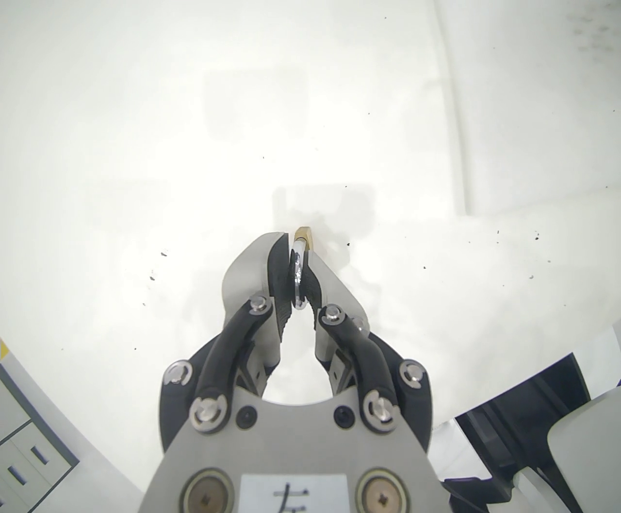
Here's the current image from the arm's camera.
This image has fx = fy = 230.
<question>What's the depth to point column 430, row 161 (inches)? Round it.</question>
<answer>around 6 in</answer>
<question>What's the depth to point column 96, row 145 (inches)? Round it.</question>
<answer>around 6 in</answer>
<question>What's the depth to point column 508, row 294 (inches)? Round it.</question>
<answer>around 7 in</answer>
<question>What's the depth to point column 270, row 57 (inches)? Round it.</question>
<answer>around 6 in</answer>
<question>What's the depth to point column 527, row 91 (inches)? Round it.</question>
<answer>around 5 in</answer>
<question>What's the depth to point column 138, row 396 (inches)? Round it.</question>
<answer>around 8 in</answer>
